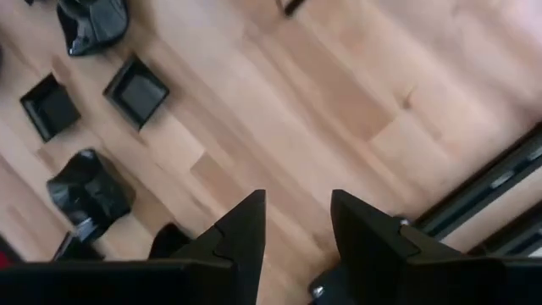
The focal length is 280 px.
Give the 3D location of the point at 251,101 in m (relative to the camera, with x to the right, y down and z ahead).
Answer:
(-0.027, -0.054, 0.291)

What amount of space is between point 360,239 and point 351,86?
219 mm

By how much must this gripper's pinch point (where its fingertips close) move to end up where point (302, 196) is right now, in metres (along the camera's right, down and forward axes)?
(0.018, 0.028, 0.186)

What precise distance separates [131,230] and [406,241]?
1.176 ft

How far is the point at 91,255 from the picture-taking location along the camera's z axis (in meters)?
0.35

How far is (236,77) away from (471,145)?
24.0 centimetres

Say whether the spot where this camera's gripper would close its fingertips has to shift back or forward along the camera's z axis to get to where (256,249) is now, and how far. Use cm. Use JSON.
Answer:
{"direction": "back", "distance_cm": 2.7}

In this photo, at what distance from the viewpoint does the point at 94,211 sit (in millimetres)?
306

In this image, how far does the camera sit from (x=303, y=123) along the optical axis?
28.4 centimetres

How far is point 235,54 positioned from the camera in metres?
0.29

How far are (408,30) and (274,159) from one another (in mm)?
178

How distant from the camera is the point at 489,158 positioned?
255mm

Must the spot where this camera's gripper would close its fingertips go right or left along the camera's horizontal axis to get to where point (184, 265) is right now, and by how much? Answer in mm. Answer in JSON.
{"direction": "left", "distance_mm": 22}

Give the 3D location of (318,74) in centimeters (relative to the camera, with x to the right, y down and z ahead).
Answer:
(4.2, -7.9, 27.5)

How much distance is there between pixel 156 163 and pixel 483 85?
346 millimetres

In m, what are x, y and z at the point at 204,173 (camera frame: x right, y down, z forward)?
(-0.082, 0.023, 0.313)

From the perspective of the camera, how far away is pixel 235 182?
30.8 cm

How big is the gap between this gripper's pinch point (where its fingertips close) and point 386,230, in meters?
0.04

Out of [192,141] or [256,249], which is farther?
[192,141]

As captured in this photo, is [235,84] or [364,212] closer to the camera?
[364,212]

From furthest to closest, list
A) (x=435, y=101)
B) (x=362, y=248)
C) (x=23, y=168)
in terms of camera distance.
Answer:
(x=23, y=168) > (x=435, y=101) > (x=362, y=248)

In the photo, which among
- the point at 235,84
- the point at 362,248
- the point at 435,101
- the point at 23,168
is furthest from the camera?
the point at 23,168

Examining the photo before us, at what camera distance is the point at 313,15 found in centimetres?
26.7

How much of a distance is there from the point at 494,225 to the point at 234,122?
0.898 feet

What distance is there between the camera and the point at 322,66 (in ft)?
0.90

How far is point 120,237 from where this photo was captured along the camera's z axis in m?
0.35

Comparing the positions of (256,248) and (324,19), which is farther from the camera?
(324,19)
